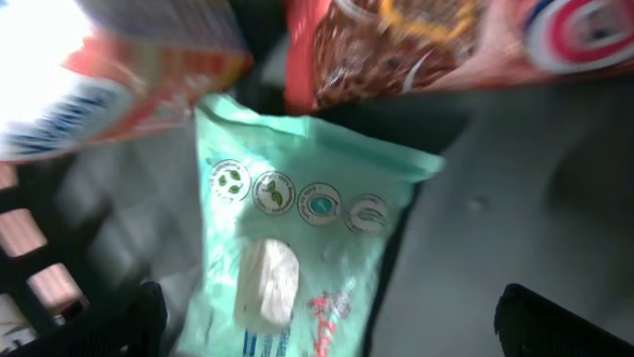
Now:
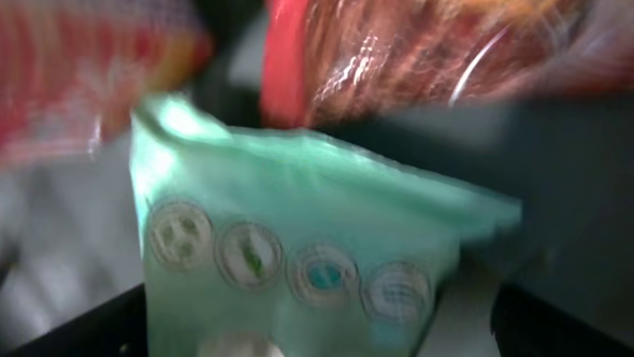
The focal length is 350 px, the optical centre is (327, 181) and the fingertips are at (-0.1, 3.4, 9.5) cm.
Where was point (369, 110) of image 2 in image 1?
[353, 99]
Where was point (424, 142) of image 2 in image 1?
[389, 120]
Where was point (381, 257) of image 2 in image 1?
[357, 192]
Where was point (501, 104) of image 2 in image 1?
[434, 95]
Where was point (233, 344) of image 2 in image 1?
[264, 248]
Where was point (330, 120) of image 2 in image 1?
[329, 106]
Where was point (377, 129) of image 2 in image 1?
[358, 111]
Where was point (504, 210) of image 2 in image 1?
[434, 164]
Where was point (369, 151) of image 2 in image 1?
[347, 128]
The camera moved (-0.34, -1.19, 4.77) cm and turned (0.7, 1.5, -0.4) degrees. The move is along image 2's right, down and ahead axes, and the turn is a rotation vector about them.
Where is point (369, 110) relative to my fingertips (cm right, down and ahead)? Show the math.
In image 1: (353, 99)
Lens distortion: small
Corrected for the turn = (353, 99) rotated by (-0.7, -1.5, 0.4) degrees = (344, 104)
Parallax in x = 344 - 369 = -25 px
Pixels from centre = 344 - 327 = 17 px
Depth = (focal length * move right - pixels from centre * move ahead) / parallax = (350 * (-0.34) - 17 * 4.77) / (-25) = (-119 - 81.09) / (-25) = -200.09 / (-25) = 8.0 cm
Right of the camera = (x - centre x) * depth / focal length = (369 - 327) * 8.0 / 350 = 1.0 cm
Down from the camera = (y - centre y) * depth / focal length = (110 - 181) * 8.0 / 350 = -1.6 cm
Offset = (right, down, depth) - fingertips = (1.0, -1.6, 8.0) - (-0.1, 3.4, 9.5) = (1.1, -5.0, -1.5) cm
Would the fingertips close on that exact spot? no
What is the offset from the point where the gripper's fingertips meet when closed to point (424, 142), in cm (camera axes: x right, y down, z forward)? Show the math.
In image 1: (389, 120)
Lens distortion: small
Corrected for the turn = (389, 120) rotated by (-0.7, -1.5, 0.4) degrees = (380, 125)
Parallax in x = 380 - 424 = -44 px
Pixels from centre = 380 - 327 = 53 px
Depth = (focal length * move right - pixels from centre * move ahead) / parallax = (350 * (-0.34) - 53 * 4.77) / (-44) = (-119 - 252.81) / (-44) = -371.81 / (-44) = 8.5 cm
Right of the camera = (x - centre x) * depth / focal length = (424 - 327) * 8.5 / 350 = 2.4 cm
Down from the camera = (y - centre y) * depth / focal length = (142 - 181) * 8.5 / 350 = -0.9 cm
Offset = (right, down, depth) - fingertips = (2.4, -0.9, 8.5) - (-0.1, 3.4, 9.5) = (2.5, -4.3, -1.0) cm
Would the fingertips close on that exact spot? no
